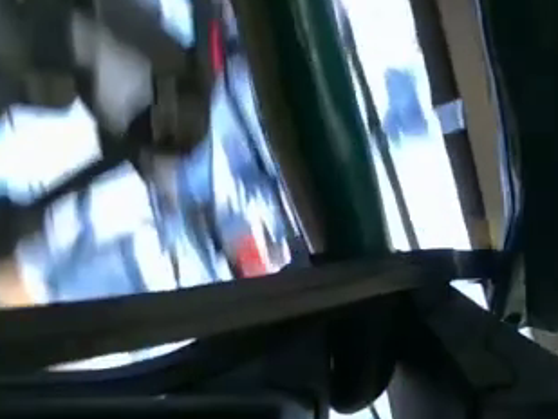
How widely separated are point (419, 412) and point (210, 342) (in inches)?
1.13

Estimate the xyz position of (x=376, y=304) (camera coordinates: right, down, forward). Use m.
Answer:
(0.014, 0.013, 0.084)

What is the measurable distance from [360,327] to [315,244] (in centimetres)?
1.4

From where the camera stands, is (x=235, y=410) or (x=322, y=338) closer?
(x=235, y=410)

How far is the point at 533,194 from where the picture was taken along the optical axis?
0.084 metres

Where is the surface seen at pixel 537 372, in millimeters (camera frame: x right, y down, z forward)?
(27, 17, 62)

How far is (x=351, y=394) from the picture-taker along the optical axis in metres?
0.090

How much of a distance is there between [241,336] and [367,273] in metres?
0.021

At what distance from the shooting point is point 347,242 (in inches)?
3.17

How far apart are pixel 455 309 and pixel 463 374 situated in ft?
0.058

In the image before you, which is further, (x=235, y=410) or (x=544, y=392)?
(x=544, y=392)

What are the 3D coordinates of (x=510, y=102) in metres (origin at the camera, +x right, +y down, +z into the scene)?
(0.032, -0.015, 0.080)

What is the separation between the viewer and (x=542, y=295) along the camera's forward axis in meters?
0.091

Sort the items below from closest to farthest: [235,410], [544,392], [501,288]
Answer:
1. [235,410]
2. [544,392]
3. [501,288]

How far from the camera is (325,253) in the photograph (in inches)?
3.20

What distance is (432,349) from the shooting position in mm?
71

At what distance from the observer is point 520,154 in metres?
0.083

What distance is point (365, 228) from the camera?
0.265 feet

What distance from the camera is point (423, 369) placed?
7.4 cm

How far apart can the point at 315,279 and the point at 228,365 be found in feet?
0.061

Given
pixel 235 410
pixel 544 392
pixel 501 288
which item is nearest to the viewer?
pixel 235 410
